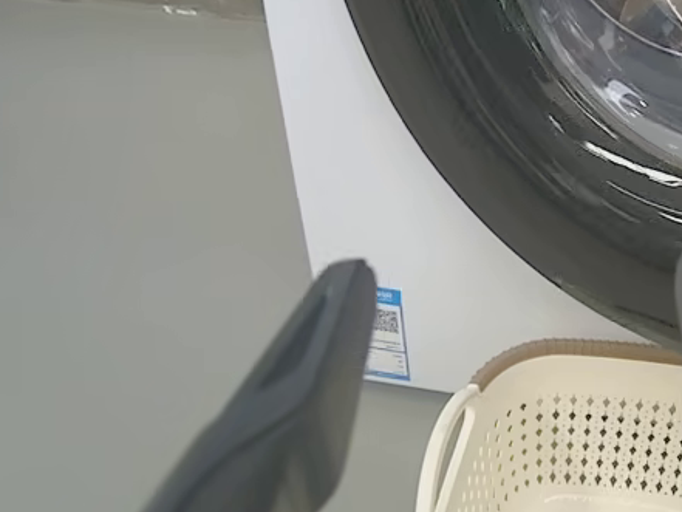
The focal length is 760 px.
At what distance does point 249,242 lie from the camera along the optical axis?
86.0 centimetres

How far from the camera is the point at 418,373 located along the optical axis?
0.646 metres

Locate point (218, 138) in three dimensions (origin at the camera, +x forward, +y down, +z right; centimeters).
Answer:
(103.0, -15.3, -15.4)

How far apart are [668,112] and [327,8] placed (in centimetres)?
21.4

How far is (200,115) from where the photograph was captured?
108.0 cm

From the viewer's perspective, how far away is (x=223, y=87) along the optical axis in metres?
1.134

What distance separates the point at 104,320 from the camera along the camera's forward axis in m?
0.800

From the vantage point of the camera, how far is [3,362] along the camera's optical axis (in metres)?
0.776

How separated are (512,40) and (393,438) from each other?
360mm

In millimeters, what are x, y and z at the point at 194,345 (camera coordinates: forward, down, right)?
(756, 78, -127)

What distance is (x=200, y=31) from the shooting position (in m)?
1.260

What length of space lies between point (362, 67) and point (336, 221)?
134 mm

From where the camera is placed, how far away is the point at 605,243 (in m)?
0.437

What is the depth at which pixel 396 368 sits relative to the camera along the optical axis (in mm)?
650

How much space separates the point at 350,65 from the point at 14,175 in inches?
26.12

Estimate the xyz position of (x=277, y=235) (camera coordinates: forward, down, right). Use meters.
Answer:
(0.860, -0.023, -0.065)

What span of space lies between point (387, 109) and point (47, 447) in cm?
40.9

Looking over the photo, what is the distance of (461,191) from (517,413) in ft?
0.584
